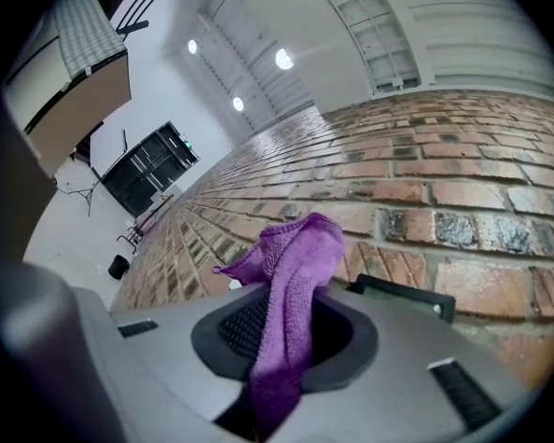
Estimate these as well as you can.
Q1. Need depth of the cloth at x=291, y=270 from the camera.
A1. 93 millimetres.

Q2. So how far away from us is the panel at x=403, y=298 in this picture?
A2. 84 millimetres.

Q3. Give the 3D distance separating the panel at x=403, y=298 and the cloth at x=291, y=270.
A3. 100 millimetres.

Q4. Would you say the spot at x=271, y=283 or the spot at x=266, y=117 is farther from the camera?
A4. The spot at x=266, y=117.

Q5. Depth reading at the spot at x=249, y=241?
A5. 280 millimetres.

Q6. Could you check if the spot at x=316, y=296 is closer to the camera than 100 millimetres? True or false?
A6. True.

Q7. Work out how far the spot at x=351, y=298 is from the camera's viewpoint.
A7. 69 millimetres.

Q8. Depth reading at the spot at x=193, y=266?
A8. 347 millimetres.

